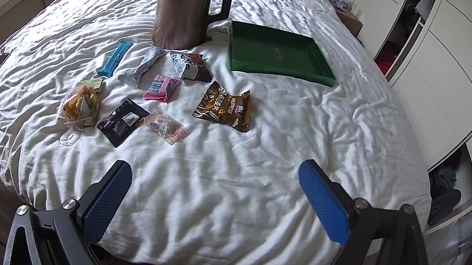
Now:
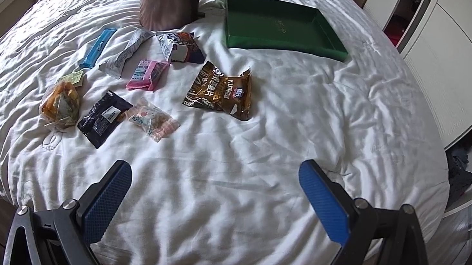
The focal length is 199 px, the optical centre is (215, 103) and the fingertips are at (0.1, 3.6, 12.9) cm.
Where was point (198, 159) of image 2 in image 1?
[205, 160]
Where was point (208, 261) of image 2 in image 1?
[209, 248]
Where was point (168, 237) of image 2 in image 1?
[177, 224]
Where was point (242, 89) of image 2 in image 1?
[243, 106]
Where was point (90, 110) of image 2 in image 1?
[110, 114]
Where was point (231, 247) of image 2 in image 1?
[230, 235]
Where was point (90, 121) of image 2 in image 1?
[111, 123]
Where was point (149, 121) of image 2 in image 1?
[165, 127]
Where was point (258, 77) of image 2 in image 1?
[256, 97]
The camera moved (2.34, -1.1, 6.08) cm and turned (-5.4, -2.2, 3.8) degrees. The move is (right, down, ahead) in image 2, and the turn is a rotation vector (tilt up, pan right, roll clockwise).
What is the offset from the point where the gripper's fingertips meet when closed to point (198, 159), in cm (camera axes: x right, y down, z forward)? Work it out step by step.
Same point in image 1: (205, 160)
Lens distortion: too large to triangulate
Depth ≈ 25.5 cm
Right of the camera ≈ -2.3 cm
Down from the camera ≈ 7.3 cm
From the fingertips = (right, down, depth) - fingertips = (-2.3, 7.3, 25.5) - (0.1, 3.6, 12.9) = (-2.4, 3.7, 12.6) cm
Between the fingers? no
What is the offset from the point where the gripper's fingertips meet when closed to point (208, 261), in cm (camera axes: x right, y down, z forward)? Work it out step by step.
Same point in image 1: (209, 248)
Lens distortion: too large to triangulate
Depth ≈ 18.6 cm
Right of the camera ≈ -0.9 cm
Down from the camera ≈ 19.4 cm
From the fingertips = (right, down, depth) - fingertips = (-0.9, 19.4, 18.6) - (0.1, 3.6, 12.9) = (-1.0, 15.8, 5.7) cm
Between the fingers? no
